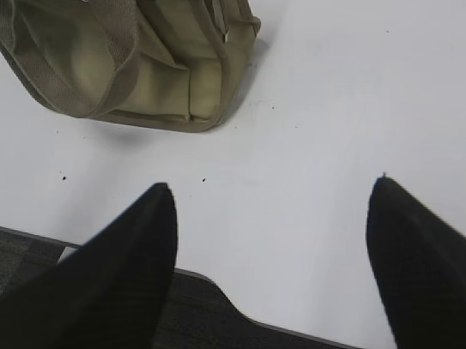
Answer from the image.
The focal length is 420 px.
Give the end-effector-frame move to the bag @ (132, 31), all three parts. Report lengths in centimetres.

Left 10.3 centimeters / up 0.6 centimeters / forward 23.1 centimeters

